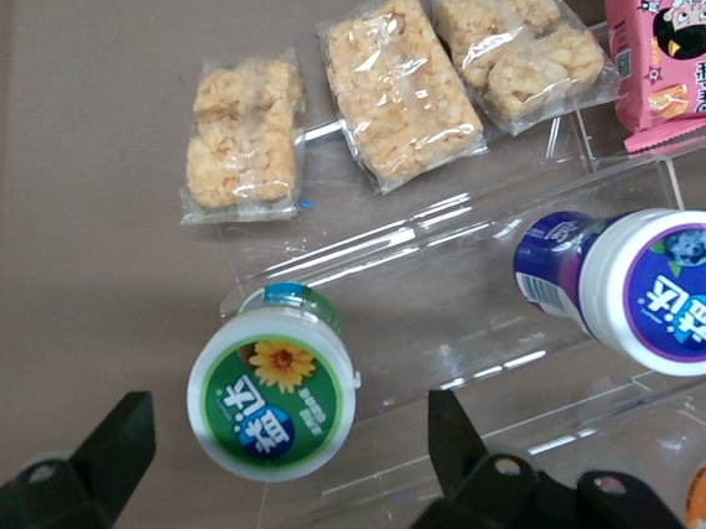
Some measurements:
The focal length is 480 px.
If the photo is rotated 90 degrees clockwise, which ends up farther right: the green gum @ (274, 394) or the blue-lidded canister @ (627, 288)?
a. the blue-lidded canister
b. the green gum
a. the blue-lidded canister
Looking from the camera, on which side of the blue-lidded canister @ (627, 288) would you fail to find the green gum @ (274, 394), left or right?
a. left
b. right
b. right
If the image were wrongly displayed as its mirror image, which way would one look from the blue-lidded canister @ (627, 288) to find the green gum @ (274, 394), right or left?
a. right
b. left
a. right
